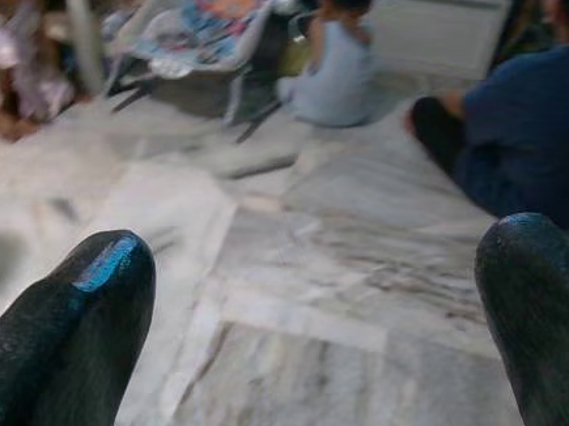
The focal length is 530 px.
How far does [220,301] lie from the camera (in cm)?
104.3

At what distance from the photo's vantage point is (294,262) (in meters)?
1.137

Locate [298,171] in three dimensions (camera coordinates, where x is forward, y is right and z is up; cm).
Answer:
(138.5, 3.7, 10.4)

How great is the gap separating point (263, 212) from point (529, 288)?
1.173m

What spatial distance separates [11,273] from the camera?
3.511 feet

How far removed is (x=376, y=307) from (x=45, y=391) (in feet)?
3.358

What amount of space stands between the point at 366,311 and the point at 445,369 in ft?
0.590

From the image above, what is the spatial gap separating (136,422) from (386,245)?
640mm

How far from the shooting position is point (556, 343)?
0.250ft

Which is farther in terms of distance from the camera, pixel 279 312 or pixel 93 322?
pixel 279 312

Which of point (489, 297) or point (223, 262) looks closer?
point (489, 297)

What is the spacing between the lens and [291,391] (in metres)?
0.900

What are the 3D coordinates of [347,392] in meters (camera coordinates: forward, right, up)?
(0.903, 0.108, -0.309)

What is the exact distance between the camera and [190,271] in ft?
3.613

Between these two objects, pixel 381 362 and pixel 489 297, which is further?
pixel 381 362

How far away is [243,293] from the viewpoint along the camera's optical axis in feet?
3.481

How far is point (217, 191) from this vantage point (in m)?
1.307

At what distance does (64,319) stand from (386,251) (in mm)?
1136

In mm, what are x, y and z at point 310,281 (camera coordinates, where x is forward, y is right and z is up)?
(1095, 54, -142)

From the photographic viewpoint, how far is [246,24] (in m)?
1.635

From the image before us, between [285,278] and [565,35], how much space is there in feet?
2.326

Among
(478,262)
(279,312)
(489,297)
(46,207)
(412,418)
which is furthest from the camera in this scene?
(46,207)

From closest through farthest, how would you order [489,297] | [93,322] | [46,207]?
[93,322] → [489,297] → [46,207]
